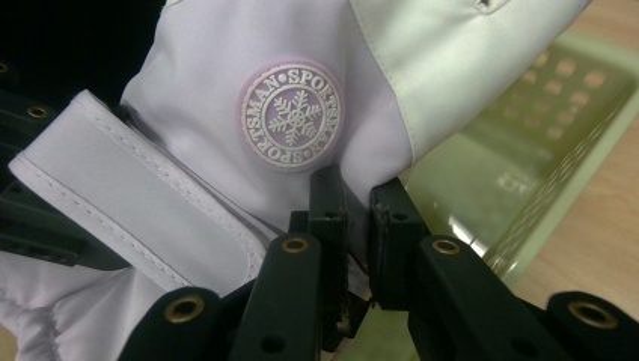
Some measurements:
Along the camera's viewing axis, the round snowflake badge @ <291, 101> is 3.2 in out.
The breadth of the round snowflake badge @ <291, 101> is about 1.0 in.
